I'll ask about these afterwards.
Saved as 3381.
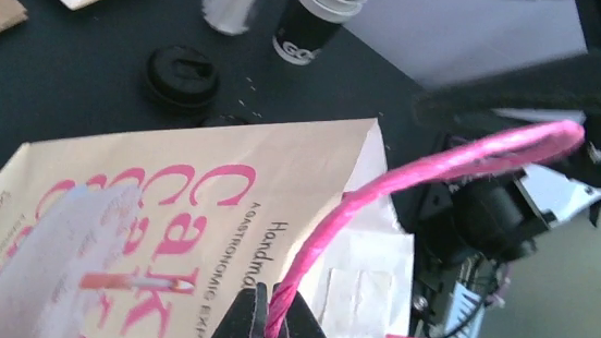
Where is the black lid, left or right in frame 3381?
Left
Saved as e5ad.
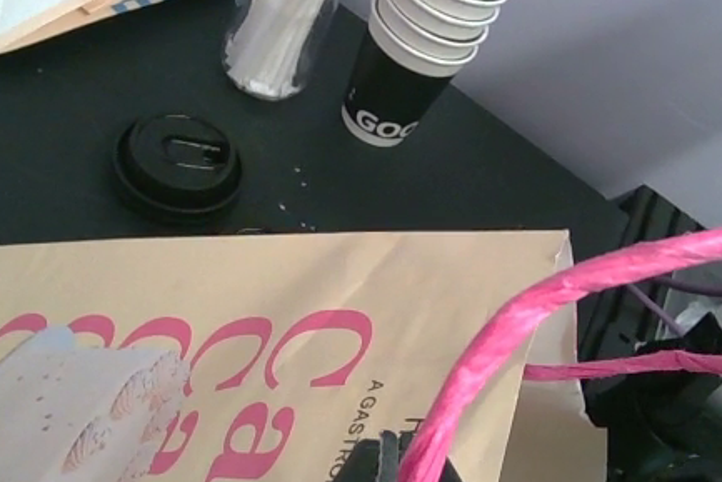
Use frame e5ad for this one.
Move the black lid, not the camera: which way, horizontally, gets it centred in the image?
Right
